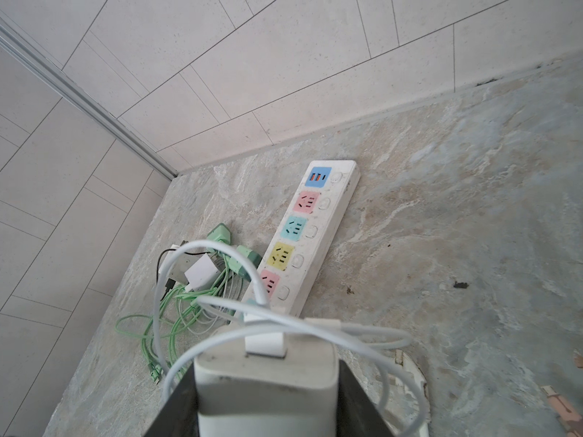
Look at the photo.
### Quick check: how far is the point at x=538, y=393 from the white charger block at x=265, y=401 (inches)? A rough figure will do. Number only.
9

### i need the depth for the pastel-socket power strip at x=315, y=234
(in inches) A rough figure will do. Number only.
13

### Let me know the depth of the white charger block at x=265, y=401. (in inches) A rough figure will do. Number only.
3

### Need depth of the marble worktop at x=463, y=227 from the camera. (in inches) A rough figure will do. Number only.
11

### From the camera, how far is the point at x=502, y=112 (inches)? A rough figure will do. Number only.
13

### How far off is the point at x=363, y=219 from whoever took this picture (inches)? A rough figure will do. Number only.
13

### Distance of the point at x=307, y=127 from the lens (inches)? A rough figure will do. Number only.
20

